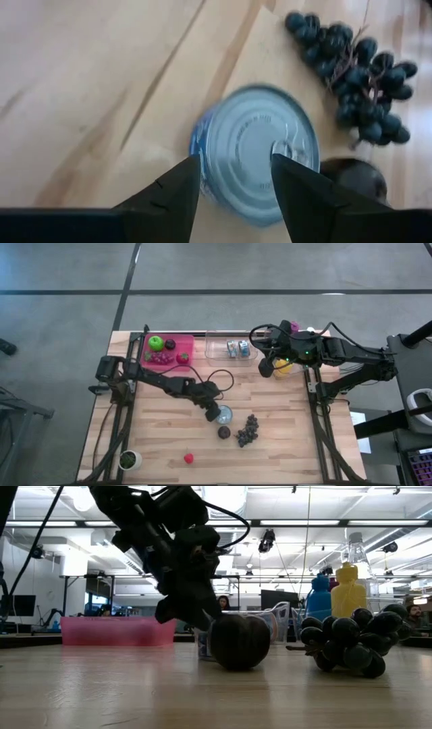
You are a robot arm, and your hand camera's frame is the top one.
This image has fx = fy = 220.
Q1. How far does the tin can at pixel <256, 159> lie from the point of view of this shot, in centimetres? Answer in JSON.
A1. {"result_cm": 13.0}

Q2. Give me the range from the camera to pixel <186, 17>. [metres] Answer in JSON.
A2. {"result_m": 0.160}

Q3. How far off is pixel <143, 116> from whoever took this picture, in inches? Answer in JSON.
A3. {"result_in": 5.3}

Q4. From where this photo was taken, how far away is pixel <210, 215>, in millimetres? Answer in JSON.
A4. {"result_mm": 142}

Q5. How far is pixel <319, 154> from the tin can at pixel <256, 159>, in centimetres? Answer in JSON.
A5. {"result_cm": 5.1}

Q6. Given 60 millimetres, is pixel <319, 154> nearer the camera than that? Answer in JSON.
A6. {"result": false}

